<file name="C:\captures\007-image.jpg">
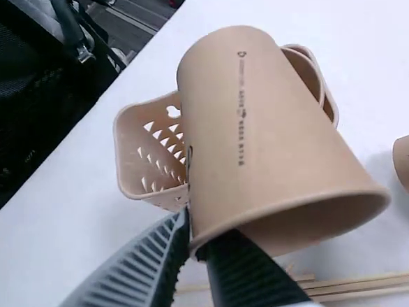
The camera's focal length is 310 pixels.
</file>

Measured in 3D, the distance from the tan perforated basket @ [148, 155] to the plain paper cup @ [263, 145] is 7 in.
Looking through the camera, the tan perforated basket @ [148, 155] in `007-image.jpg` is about 10 in away.
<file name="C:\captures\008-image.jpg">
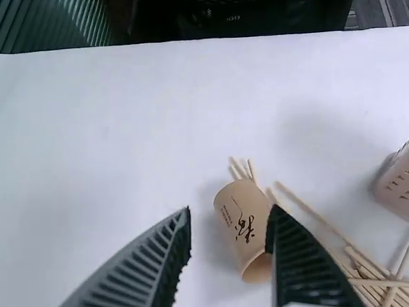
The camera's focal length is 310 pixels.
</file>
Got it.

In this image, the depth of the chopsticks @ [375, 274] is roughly 12 in.
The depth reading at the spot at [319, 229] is 13 in.
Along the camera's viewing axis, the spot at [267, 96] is 16 in out.
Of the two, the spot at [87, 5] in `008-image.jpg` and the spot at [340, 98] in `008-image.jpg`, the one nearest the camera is the spot at [340, 98] in `008-image.jpg`.
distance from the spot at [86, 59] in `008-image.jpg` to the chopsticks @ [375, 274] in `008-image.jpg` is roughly 19 in
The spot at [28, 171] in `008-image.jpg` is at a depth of 17 in.
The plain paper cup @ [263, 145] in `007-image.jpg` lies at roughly 4 in from the camera.
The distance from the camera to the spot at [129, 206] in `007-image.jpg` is 15 in.
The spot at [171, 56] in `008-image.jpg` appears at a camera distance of 18 in.
